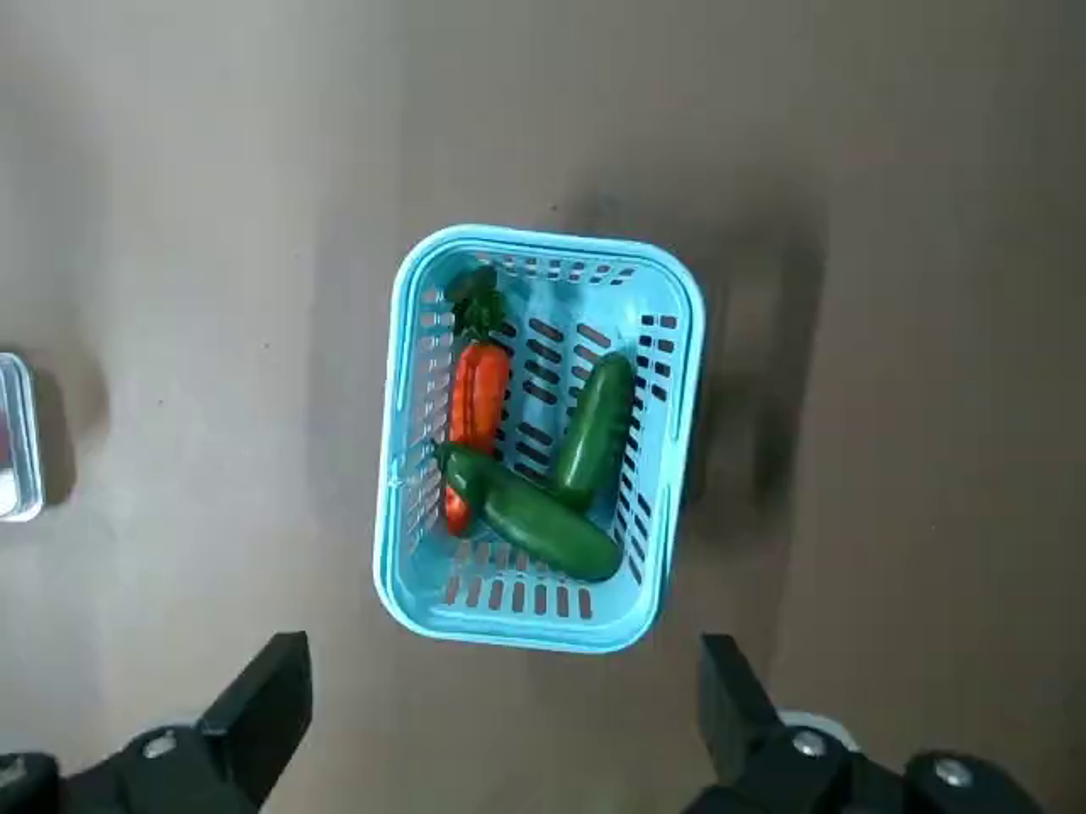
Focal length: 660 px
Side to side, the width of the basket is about 0.198 m.
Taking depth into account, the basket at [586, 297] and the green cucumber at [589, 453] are 0.134 m apart.
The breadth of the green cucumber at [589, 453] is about 0.048 m.
